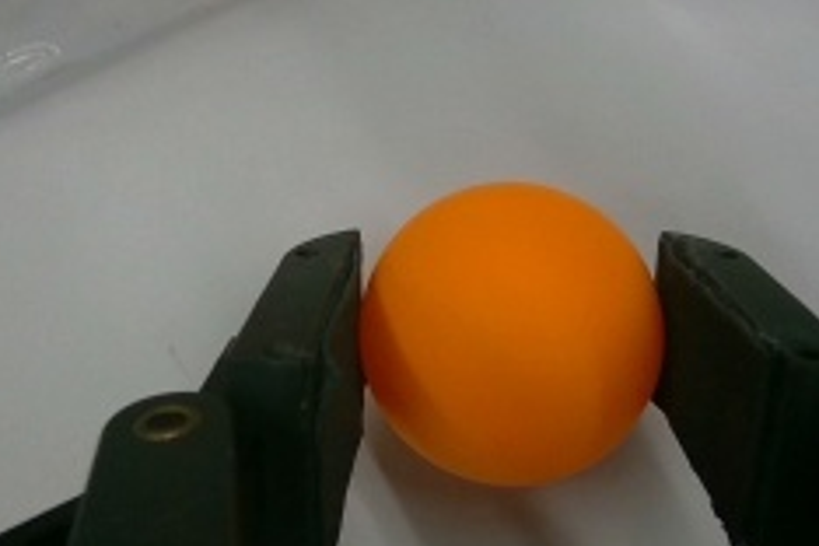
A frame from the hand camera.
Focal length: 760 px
Measured side to side, is the orange ball located at 512,323 larger than 0.7 inches?

Yes

what depth is the orange ball located at 512,323 at
No need to be exact.

3 inches

